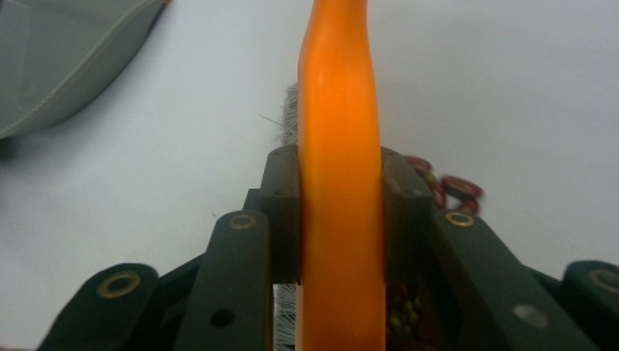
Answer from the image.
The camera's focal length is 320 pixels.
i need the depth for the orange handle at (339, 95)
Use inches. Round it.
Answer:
3 inches
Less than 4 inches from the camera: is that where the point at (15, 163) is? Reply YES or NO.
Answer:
NO
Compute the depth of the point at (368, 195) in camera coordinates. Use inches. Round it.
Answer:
3 inches
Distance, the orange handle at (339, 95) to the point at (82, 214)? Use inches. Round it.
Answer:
7 inches
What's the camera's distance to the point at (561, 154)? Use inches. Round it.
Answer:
5 inches
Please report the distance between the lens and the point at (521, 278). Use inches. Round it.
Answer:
2 inches
